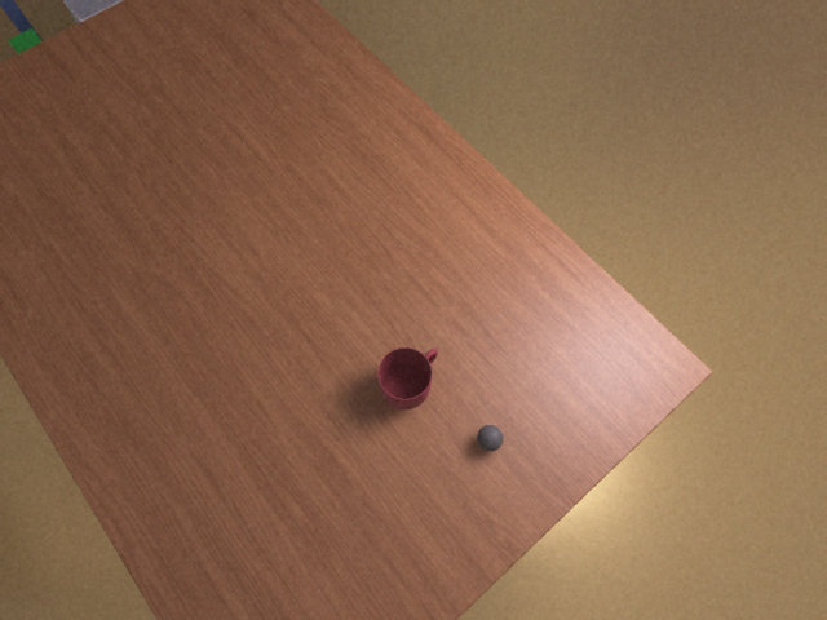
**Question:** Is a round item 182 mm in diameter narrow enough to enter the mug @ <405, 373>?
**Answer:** no

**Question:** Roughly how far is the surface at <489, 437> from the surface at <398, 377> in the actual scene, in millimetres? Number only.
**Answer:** 187

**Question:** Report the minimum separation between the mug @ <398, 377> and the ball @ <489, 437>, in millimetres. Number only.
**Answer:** 103

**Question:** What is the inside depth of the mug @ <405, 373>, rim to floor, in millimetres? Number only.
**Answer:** 75

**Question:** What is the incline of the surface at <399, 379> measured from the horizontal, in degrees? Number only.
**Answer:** 0

